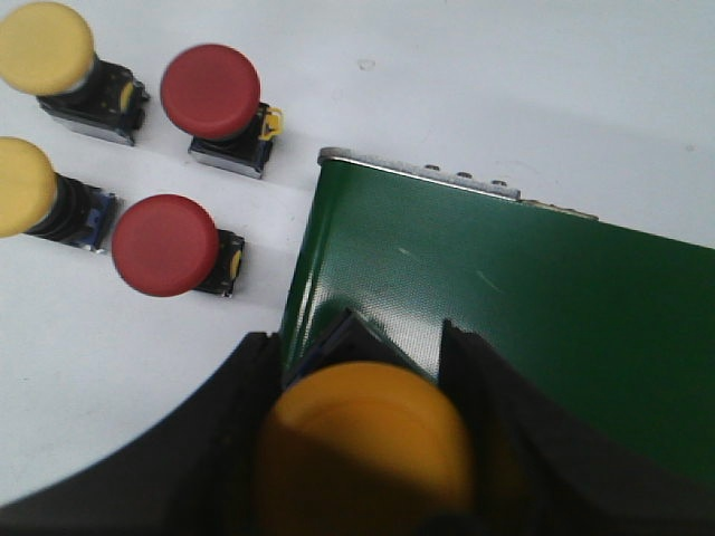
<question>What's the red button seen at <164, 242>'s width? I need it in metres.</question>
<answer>0.037 metres</answer>
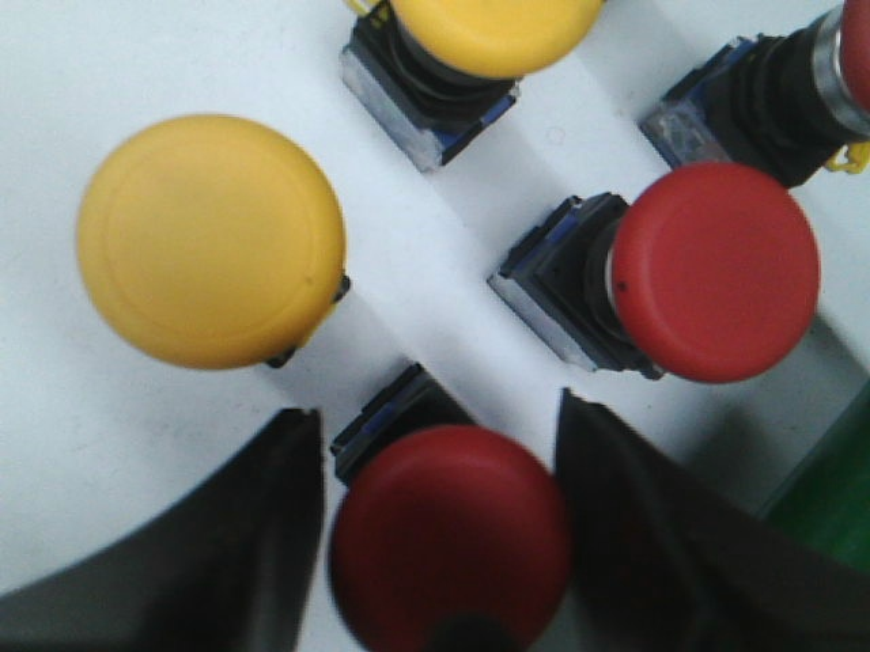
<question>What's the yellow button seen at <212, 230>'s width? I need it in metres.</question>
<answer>0.037 metres</answer>
